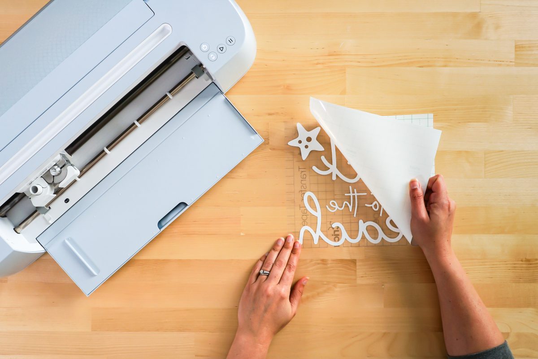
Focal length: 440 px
Judging by the image, how wide do you think the star shaped cutout is (inches)? Don't use digits.
two inches
longest dimension the machine lid at (x=150, y=189)
Report lengths in inches. Don't use digits.
fifteen inches
The machine lid at (x=150, y=189) — depth (inches)? Don't use digits.
twenty-nine inches
Tell me how far into the scene the star shaped cutout sits, measured from the camera. Report lengths in inches. Don't use digits.
thirty-one inches
